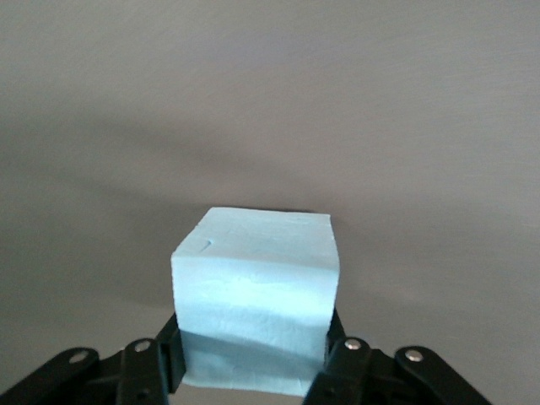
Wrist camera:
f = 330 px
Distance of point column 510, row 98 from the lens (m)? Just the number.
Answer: 0.161
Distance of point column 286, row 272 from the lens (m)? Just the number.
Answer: 0.118
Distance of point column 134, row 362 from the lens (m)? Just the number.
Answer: 0.105
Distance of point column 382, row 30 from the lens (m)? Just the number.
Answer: 0.153
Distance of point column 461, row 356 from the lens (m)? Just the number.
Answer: 0.205
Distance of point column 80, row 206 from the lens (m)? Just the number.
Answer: 0.181
